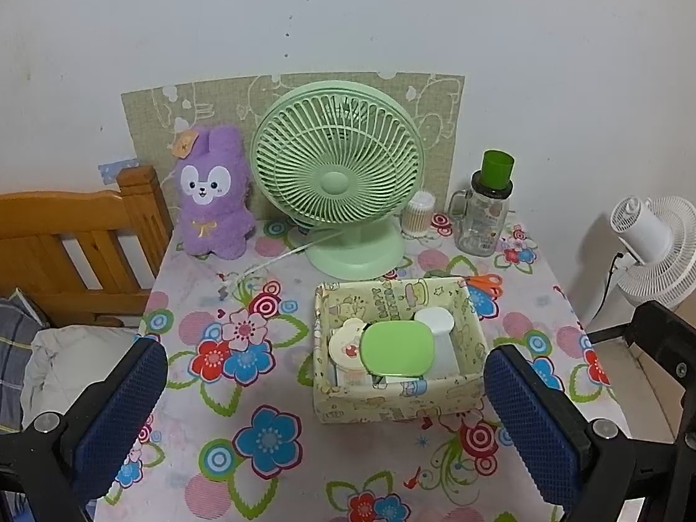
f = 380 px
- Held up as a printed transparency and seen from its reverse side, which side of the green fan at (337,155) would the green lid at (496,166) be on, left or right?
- left
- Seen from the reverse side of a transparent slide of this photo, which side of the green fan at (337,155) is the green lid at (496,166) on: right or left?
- left
